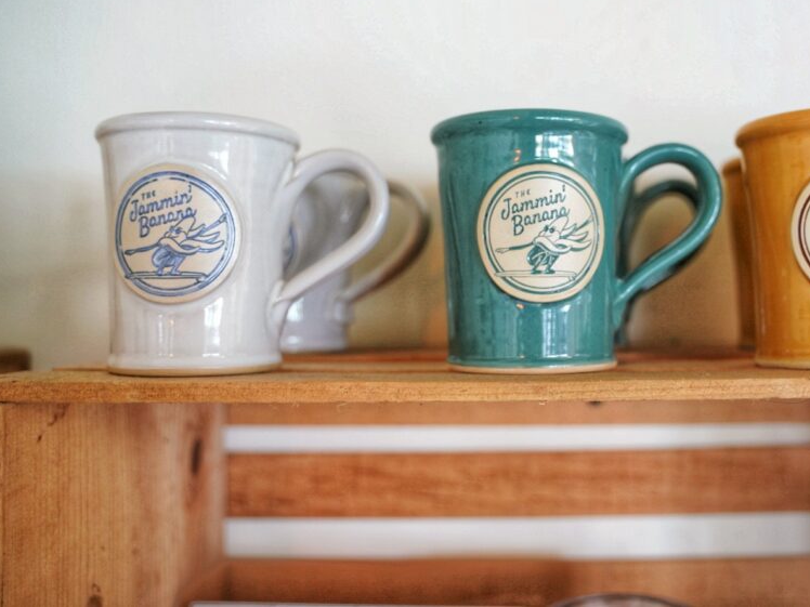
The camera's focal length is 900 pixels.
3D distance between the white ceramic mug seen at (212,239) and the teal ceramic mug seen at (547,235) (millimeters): 143
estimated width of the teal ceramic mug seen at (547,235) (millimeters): 117
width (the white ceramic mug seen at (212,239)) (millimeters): 116
